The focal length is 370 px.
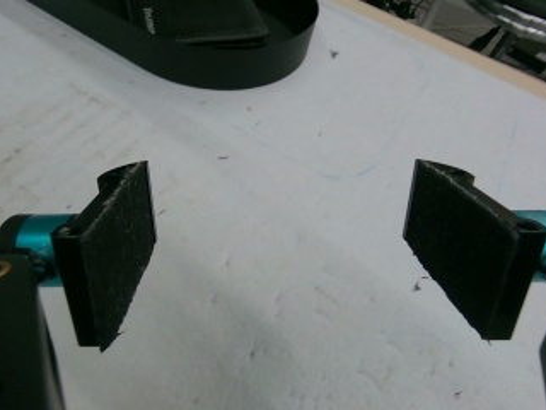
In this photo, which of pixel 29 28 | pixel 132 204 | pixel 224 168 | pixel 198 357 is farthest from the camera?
pixel 29 28

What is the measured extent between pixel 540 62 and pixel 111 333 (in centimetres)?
212.4

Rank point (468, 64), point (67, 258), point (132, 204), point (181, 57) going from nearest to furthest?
point (67, 258), point (132, 204), point (181, 57), point (468, 64)

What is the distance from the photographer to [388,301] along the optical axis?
6.95 inches

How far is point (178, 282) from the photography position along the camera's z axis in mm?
162

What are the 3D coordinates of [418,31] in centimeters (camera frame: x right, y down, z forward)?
(14.2, -16.9, 36.9)

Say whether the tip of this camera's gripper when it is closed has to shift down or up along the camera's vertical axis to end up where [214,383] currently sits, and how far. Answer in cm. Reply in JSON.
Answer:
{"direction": "down", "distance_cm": 6.2}

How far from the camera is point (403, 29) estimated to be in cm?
36.6

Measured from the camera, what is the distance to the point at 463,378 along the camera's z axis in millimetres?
162

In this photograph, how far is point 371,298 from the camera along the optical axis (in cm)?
17.6

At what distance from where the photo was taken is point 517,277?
0.079 m

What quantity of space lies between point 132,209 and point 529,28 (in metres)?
0.981

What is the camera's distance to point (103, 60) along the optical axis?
0.244m

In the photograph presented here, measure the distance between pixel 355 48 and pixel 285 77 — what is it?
0.082 meters

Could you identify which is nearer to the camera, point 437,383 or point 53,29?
point 437,383

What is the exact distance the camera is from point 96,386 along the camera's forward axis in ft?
0.432

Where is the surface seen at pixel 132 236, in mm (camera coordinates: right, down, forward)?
(-36, 8, 94)

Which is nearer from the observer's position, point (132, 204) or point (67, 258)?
point (67, 258)

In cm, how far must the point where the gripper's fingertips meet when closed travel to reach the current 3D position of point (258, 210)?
8.1

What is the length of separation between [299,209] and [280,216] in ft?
0.038

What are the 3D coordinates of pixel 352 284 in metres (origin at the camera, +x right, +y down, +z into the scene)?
(0.037, 0.038, 0.178)

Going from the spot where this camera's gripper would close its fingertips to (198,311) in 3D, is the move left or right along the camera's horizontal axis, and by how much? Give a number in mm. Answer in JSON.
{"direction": "left", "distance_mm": 33}

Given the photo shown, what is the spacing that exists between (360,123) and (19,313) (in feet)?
0.758

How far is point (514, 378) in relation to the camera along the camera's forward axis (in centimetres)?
16.6

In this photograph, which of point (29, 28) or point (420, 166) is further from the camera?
point (29, 28)

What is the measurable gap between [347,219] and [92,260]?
14.8 cm

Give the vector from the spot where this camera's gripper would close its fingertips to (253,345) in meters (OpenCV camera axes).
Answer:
(-0.010, 0.052, 0.040)
